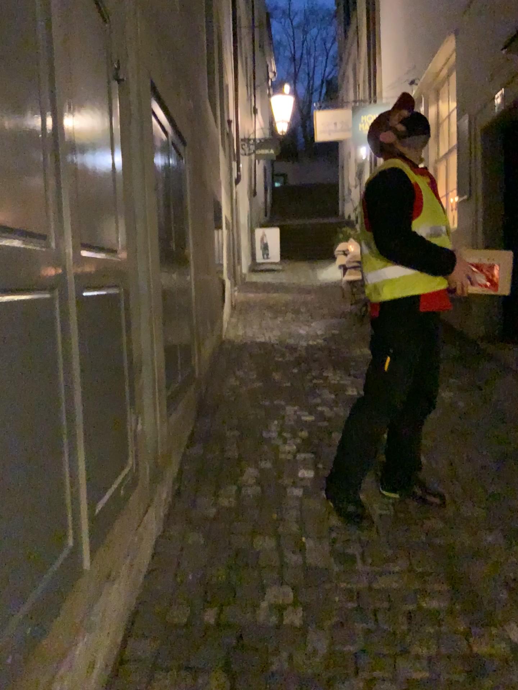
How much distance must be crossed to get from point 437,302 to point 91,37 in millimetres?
1591

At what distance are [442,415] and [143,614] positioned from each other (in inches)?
96.2

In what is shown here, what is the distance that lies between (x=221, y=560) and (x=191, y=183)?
103 inches

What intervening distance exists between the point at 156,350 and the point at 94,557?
40.6 inches

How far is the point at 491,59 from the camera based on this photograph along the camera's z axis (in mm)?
3902

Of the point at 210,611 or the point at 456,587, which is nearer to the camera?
the point at 210,611

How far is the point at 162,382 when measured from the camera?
2535 millimetres

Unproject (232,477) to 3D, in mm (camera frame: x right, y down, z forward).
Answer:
(-127, 689, 2836)

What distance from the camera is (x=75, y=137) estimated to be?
1.47m

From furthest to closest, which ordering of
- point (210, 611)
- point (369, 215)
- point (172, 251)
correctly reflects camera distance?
point (172, 251), point (369, 215), point (210, 611)

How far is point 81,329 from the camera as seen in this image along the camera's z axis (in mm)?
1469

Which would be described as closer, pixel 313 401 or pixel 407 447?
pixel 407 447

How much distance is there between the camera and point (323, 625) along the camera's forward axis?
5.86ft

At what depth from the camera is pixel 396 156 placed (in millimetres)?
2373

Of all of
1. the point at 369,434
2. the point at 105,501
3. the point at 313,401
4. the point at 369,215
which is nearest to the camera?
the point at 105,501

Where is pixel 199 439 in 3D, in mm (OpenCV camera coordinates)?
(-335, 588, 3316)

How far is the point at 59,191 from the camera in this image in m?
1.32

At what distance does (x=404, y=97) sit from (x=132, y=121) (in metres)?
1.17

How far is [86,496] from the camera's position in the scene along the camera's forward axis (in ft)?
4.85

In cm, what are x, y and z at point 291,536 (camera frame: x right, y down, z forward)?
(13, 79, 230)

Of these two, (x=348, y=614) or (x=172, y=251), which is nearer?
(x=348, y=614)

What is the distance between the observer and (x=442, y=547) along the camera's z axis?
2.22 metres

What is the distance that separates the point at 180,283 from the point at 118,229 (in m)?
1.95
